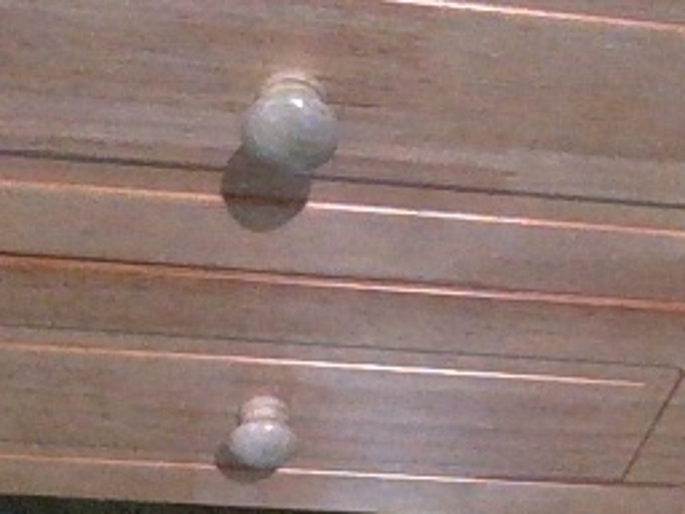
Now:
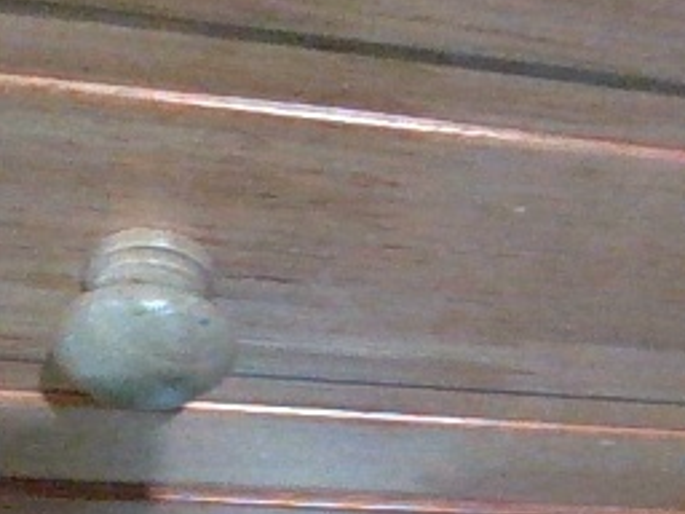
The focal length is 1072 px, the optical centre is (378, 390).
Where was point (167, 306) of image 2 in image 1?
[303, 103]
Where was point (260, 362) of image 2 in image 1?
[351, 166]
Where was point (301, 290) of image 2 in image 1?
[374, 112]
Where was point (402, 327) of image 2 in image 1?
[434, 138]
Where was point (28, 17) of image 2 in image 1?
out of view
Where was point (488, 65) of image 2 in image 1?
out of view
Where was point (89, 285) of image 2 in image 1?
[257, 105]
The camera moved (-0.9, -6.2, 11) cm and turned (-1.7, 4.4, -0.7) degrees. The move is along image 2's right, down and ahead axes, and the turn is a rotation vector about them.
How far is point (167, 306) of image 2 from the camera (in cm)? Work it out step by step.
Match in image 1: (303, 103)
Lens distortion: small
Corrected for the turn = (303, 103) rotated by (1.7, -4.4, 0.7) degrees = (222, 65)
Shift in y = 65 − 306 = -241 px
Pixels from centre = 65 − 390 = -325 px
Depth = (focal length × move down − pixels from centre × move ahead) ÷ shift = (1072 × (-6.2) − (-325) × 11) ÷ (-241) = (-6646.4 − (-3575)) ÷ (-241) = -3071.4 ÷ (-241) = 12.7 cm
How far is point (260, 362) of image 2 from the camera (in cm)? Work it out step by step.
Match in image 1: (351, 166)
Lens distortion: small
Corrected for the turn = (351, 166) rotated by (1.7, -4.4, 0.7) degrees = (271, 131)
Shift in y = 131 − 362 = -231 px
Pixels from centre = 131 − 390 = -259 px
Depth = (focal length × move down − pixels from centre × move ahead) ÷ shift = (1072 × (-6.2) − (-259) × 11) ÷ (-231) = (-6646.4 − (-2849)) ÷ (-231) = -3797.4 ÷ (-231) = 16.4 cm
